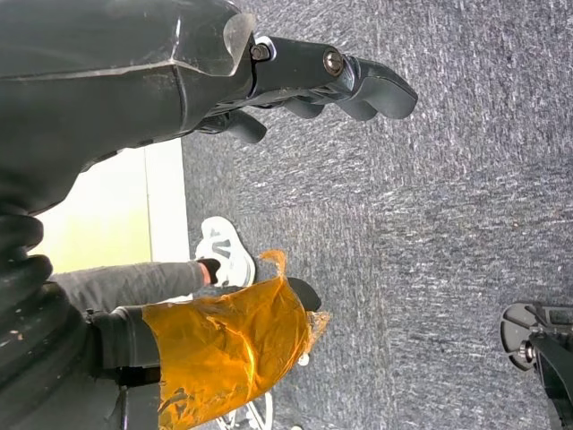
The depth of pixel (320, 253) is 90.6 cm.
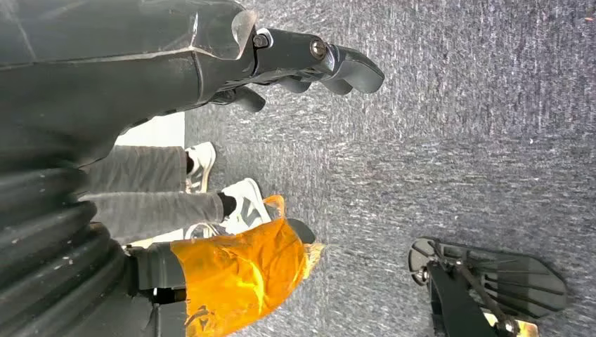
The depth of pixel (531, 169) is 49.7 cm.
